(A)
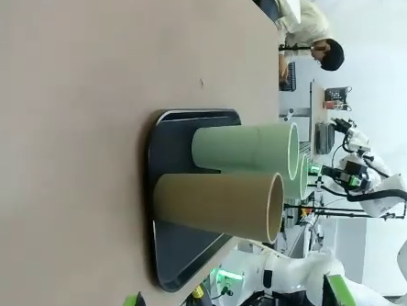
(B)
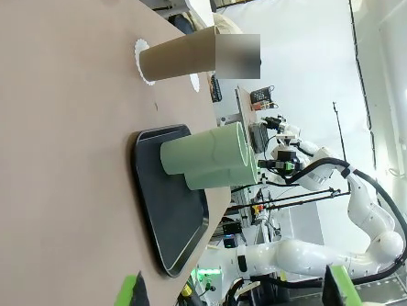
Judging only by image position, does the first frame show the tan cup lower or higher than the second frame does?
lower
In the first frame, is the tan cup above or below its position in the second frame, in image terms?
below
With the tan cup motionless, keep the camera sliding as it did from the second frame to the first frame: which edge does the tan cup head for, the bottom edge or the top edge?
the bottom edge
